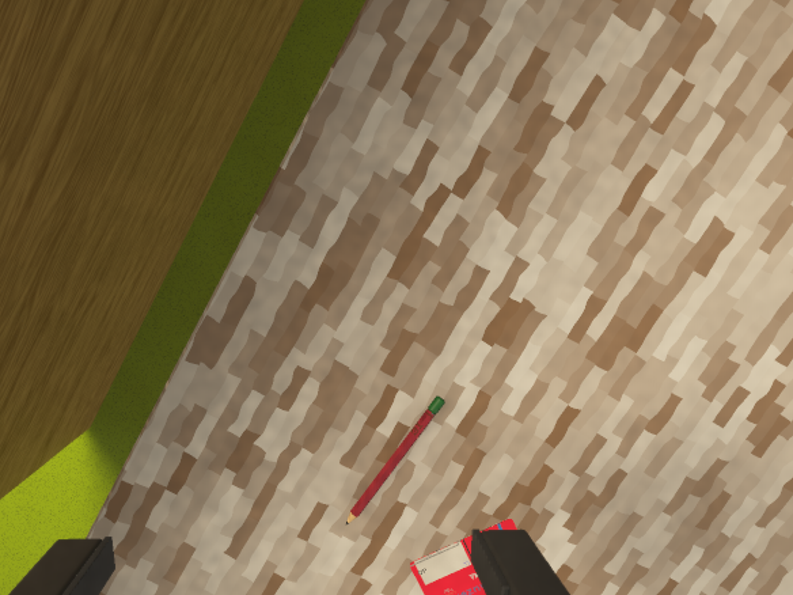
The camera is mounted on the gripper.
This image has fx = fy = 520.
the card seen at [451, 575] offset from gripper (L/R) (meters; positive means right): 0.11
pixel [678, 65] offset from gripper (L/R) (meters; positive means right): 0.23
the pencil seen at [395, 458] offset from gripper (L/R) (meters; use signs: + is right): 0.06
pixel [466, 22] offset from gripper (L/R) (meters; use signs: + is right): 0.10
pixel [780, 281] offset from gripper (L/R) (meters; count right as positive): 0.33
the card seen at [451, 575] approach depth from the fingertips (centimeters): 22
